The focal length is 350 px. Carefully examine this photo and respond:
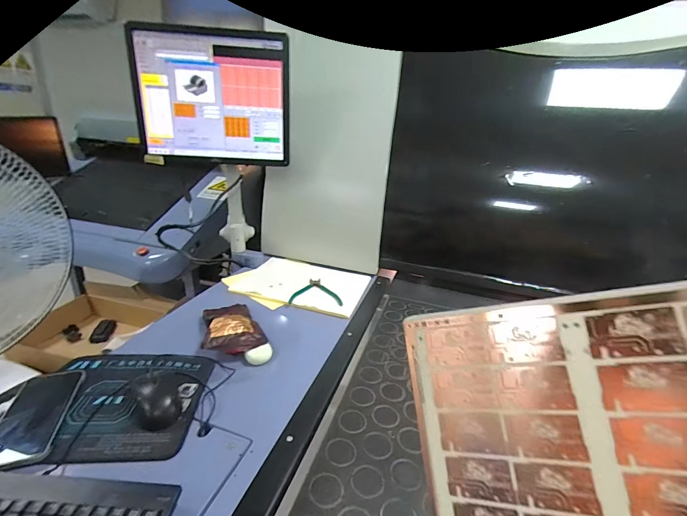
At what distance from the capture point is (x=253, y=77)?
32.87 inches

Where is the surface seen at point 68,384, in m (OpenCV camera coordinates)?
(-0.413, 0.189, 0.518)

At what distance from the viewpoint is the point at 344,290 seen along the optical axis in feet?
2.934

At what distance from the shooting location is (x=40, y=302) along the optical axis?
80.0 cm

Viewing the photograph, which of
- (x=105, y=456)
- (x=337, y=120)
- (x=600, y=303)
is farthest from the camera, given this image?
(x=337, y=120)

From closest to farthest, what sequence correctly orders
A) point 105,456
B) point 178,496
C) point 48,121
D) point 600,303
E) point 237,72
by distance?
point 600,303, point 178,496, point 105,456, point 237,72, point 48,121

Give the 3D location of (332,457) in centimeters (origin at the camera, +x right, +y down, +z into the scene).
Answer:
(-1.4, 26.1, 45.3)

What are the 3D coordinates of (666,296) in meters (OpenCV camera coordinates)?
(0.148, 0.017, 0.158)

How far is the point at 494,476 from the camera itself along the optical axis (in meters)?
0.189

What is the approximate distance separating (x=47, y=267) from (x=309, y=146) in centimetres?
68.5

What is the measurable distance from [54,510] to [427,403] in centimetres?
40.0

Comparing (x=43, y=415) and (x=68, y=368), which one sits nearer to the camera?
(x=43, y=415)

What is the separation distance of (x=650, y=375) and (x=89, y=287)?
144.1 centimetres

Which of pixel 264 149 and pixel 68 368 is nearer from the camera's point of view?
pixel 68 368

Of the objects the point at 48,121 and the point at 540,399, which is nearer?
the point at 540,399

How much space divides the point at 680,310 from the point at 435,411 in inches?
5.08

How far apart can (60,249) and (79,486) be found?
1.942 feet

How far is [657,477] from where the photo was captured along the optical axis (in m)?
0.154

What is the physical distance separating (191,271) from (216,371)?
1.270 m

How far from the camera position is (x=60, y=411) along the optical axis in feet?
1.554

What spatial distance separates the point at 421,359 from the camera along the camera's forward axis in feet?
0.711

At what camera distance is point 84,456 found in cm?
42.3

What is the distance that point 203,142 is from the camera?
878 millimetres
